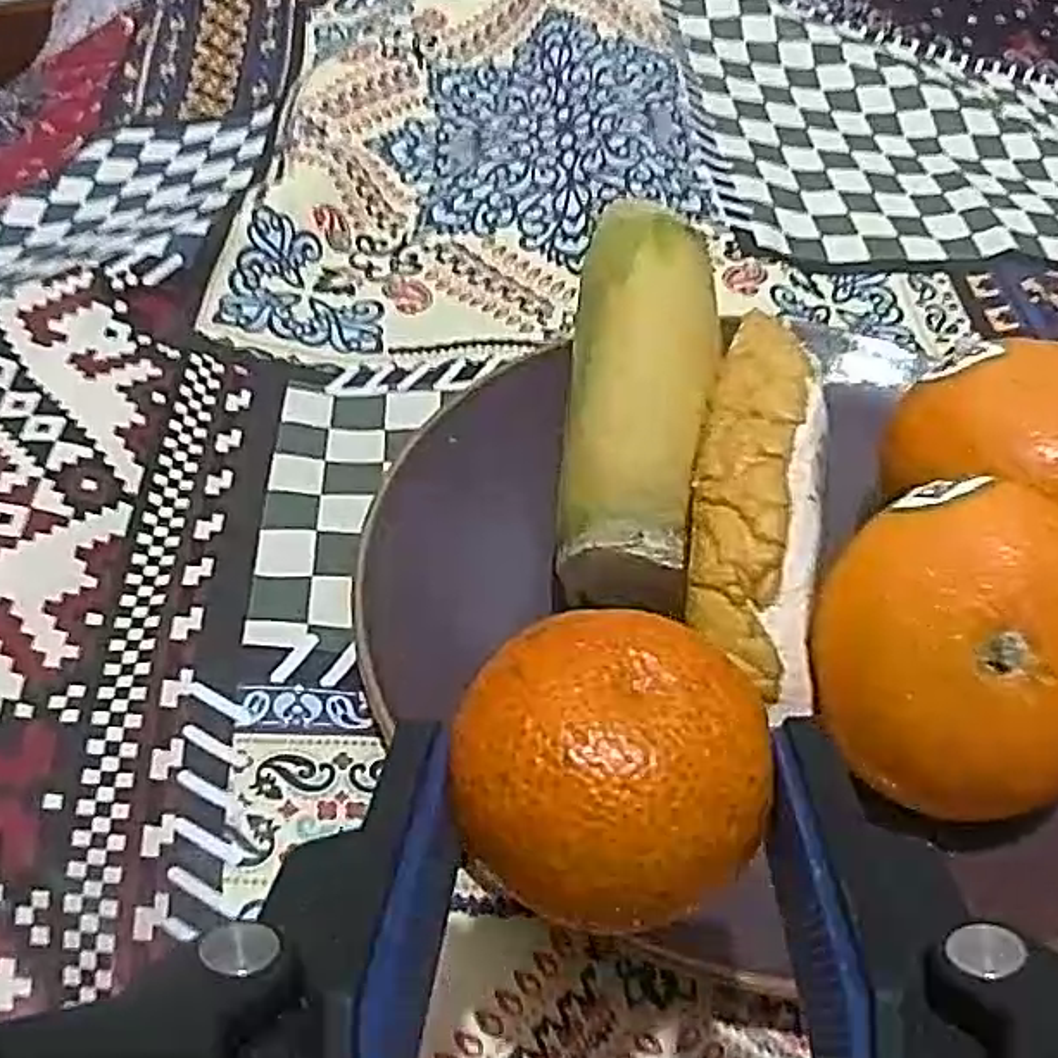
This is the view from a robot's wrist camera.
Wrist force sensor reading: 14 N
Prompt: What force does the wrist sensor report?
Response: 14 N

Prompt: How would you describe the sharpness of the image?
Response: Somewhat soft and grainy.

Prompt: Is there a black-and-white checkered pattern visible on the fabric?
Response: Yes, there is.

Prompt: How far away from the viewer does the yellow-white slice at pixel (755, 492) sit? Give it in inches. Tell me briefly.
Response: Depth: 7.6 inches.

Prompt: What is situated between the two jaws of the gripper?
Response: A round orange citrus fruit is situated between the two jaws.

